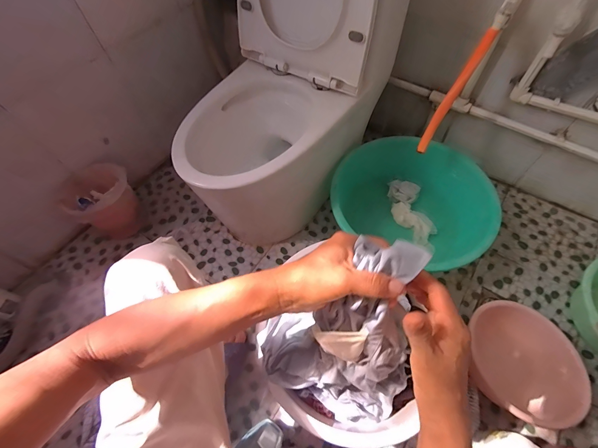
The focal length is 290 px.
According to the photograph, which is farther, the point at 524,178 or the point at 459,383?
the point at 524,178

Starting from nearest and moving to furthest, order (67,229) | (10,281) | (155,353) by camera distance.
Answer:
(155,353) → (10,281) → (67,229)

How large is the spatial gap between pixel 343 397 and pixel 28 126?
0.89m

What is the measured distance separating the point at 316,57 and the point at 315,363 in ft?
2.23

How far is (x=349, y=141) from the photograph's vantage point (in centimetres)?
90.9

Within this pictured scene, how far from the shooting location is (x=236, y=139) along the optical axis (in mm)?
842

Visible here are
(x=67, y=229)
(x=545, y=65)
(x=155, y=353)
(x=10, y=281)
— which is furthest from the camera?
(x=67, y=229)

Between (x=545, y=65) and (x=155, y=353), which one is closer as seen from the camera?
(x=155, y=353)

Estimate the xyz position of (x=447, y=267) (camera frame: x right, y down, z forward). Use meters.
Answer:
(0.358, 0.105, 0.706)

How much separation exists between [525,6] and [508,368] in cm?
87.0

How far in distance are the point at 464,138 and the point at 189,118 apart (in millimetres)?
869

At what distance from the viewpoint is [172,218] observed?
3.246ft

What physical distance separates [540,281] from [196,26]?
1349 millimetres

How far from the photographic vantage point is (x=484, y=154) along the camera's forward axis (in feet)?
3.21

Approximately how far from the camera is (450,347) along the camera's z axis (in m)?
0.28

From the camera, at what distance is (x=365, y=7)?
61.1 cm

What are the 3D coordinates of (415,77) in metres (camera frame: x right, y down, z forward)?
(0.387, -0.488, 0.972)

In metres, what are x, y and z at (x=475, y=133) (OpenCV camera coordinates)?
(0.574, -0.296, 0.948)

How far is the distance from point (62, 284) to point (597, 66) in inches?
57.96

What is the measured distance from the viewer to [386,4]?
628 mm

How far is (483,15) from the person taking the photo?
0.83 meters

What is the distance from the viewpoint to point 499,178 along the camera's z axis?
1002 mm

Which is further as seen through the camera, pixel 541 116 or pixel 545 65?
pixel 541 116
